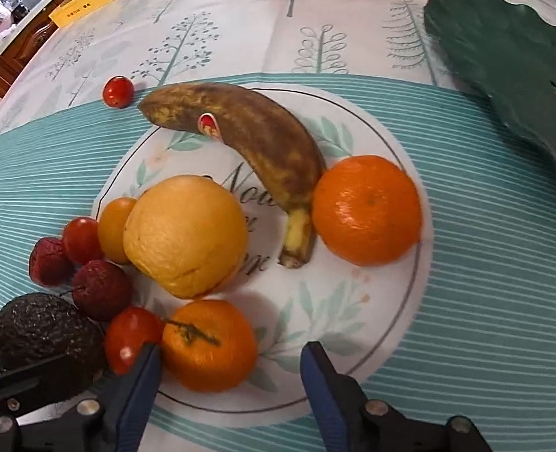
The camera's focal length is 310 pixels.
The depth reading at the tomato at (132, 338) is 116 millimetres.
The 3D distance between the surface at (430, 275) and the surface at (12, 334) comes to 201 millimetres.
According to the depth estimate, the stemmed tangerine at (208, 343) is 103 millimetres from the camera.
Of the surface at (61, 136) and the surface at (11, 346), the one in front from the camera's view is the surface at (11, 346).
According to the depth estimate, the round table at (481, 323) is 115 millimetres from the camera.
